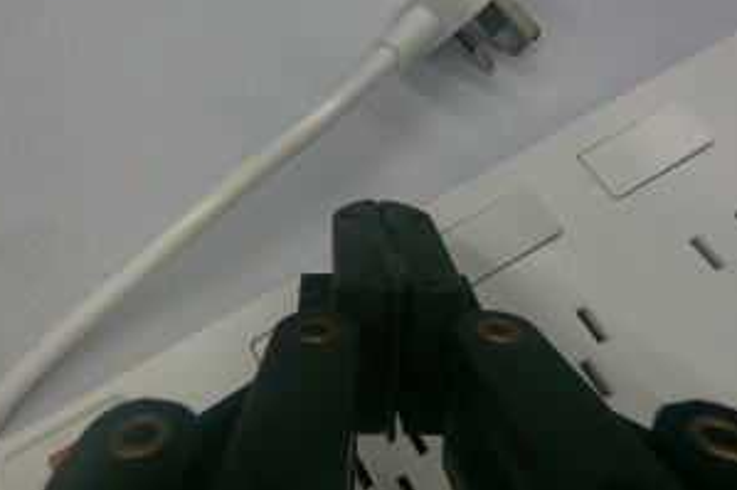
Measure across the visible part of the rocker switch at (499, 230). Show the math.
Real span ≈ 1.3 cm
Edge pixels: (486, 208), (517, 259)
Span in the image = √((517 - 486)² + (259 - 208)²) = 60 px
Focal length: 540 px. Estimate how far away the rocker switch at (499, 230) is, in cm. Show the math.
Depth = focal length · real span / span in the image = 540 · 1.3 / 60 = 11.7 cm
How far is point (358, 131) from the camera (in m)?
0.166
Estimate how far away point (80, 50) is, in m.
0.190
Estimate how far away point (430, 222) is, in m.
0.091
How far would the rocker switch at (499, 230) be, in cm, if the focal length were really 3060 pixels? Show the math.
Depth = focal length · real span / span in the image = 3060 · 1.3 / 60 = 66.3 cm
